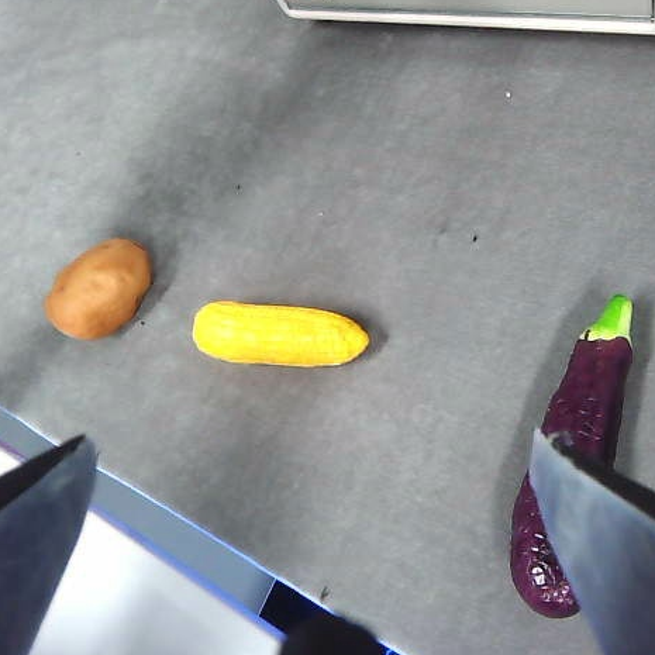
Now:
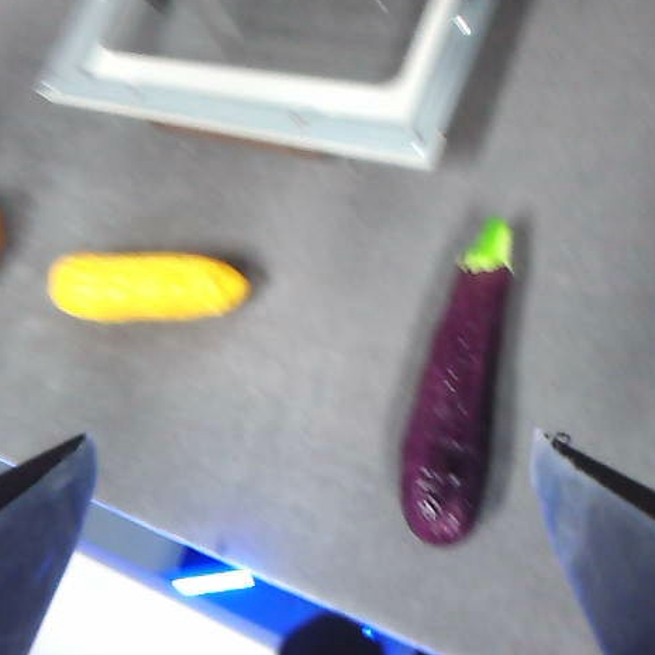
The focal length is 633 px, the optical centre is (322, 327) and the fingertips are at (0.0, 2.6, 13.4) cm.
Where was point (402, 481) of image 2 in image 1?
[511, 546]
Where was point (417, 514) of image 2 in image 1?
[526, 582]
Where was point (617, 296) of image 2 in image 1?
out of view
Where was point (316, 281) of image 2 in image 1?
[433, 342]
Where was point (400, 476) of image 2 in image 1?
[510, 541]
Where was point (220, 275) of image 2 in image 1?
[344, 328]
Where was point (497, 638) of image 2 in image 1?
out of view
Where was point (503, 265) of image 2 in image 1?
[625, 339]
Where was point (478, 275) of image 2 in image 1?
[598, 346]
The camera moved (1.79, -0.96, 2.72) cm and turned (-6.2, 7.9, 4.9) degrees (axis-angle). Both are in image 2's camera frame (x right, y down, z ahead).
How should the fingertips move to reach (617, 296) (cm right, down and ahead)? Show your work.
Match in image 1: out of view, so can't triangulate
Depth ≈ 33.5 cm
Right of the camera = (x - centre x) * depth / focal length = (617 - 322) * 33.5 / 633 = 15.6 cm
Down from the camera = (y - centre y) * depth / focal length = (296 - 327) * 33.5 / 633 = -1.6 cm
Offset = (right, down, depth) - fingertips = (15.6, -1.6, 33.5) - (0.0, 2.6, 13.4) = (15.6, -4.2, 20.1) cm
If I closed now, would that point be between the fingertips? no
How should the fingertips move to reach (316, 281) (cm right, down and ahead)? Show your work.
Match in image 1: (433, 342)
Lens distortion: small
With the camera's turn undone = (433, 342) rotated by (6.2, -7.9, -4.9) degrees = (343, 268)
Disparity in x = 343 - 316 = 27 px
Pixels from centre = 343 - 322 = 21 px
Depth = (focal length * move right - pixels from centre * move ahead) / disparity = (633 * 1.79 - 21 * 2.72) / 27 = (1133.07 - 57.12) / 27 = 1075.95 / 27 = 39.9 cm
Right of the camera = (x - centre x) * depth / focal length = (316 - 322) * 39.9 / 633 = -0.4 cm
Down from the camera = (y - centre y) * depth / focal length = (281 - 327) * 39.9 / 633 = -2.9 cm
Offset = (right, down, depth) - fingertips = (-0.4, -2.9, 39.9) - (0.0, 2.6, 13.4) = (-0.4, -5.5, 26.5) cm
If I closed now, would that point be between the fingertips? no
